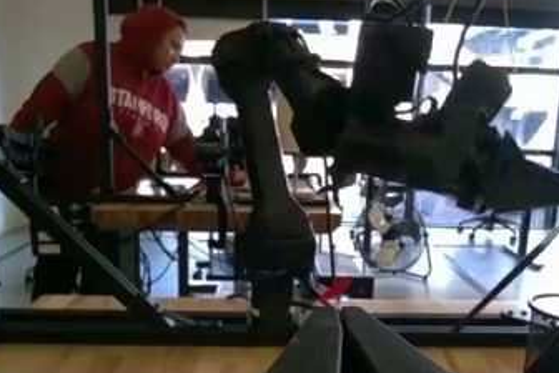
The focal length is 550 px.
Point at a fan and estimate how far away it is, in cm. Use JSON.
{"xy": [393, 228], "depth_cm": 387.5}
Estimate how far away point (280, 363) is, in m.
0.079
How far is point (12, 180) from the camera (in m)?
0.628
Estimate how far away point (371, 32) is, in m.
0.436
